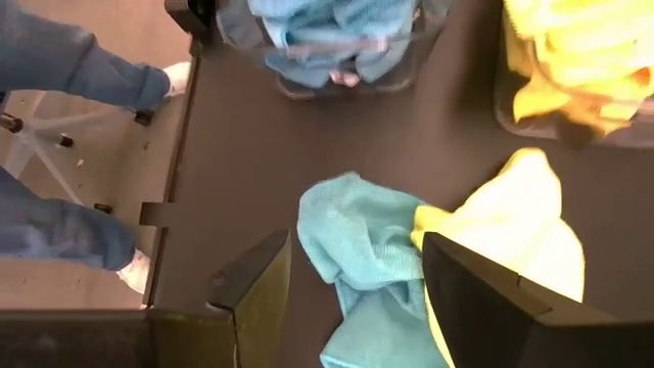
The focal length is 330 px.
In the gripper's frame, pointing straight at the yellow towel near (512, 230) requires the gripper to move down.
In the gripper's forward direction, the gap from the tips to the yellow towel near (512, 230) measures 9.0 cm.
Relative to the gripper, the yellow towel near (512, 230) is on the right.
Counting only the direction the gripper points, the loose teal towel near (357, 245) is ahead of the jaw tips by 9.5 cm.
